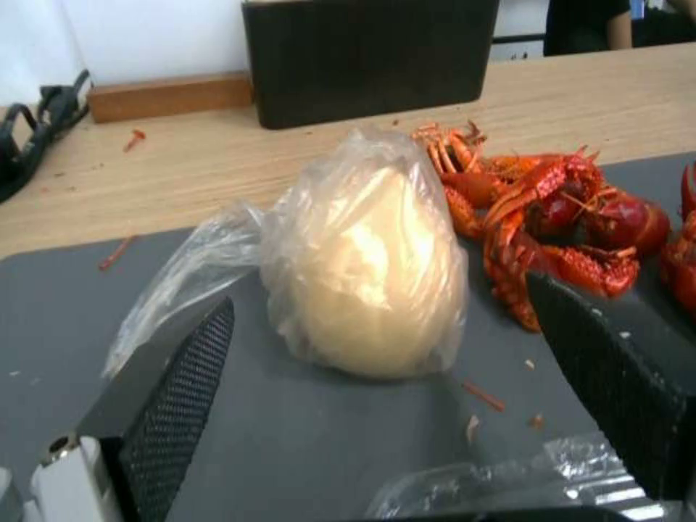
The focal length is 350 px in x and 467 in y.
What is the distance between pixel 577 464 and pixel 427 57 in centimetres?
27.5

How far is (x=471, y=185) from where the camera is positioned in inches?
7.89

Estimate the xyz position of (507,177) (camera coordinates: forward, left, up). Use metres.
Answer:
(0.197, -0.090, 0.038)

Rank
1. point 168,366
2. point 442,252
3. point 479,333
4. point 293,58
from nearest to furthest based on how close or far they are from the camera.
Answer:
1. point 168,366
2. point 442,252
3. point 479,333
4. point 293,58

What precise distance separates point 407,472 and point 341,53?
0.26 meters

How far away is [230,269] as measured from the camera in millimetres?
193

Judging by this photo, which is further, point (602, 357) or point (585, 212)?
point (585, 212)

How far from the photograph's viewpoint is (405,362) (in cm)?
13.2

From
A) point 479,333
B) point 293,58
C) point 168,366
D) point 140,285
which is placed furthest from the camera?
point 293,58

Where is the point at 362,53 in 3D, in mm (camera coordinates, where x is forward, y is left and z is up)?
(296, -14, 137)

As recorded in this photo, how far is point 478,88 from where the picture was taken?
342 millimetres

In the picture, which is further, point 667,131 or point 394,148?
point 667,131

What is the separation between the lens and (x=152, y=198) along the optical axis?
24.8cm

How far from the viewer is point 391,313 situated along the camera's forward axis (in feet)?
0.39

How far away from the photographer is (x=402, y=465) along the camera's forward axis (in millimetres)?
124

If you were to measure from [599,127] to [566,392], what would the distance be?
9.56 inches

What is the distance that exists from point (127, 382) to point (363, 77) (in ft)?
0.91

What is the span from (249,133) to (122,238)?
0.433 ft

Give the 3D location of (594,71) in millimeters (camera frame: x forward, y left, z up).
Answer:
(398, -284, 170)

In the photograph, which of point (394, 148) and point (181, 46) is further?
point (181, 46)

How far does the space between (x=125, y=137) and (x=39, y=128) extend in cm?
6.0

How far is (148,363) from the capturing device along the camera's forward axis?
3.38 inches

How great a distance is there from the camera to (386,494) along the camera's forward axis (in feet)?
0.39
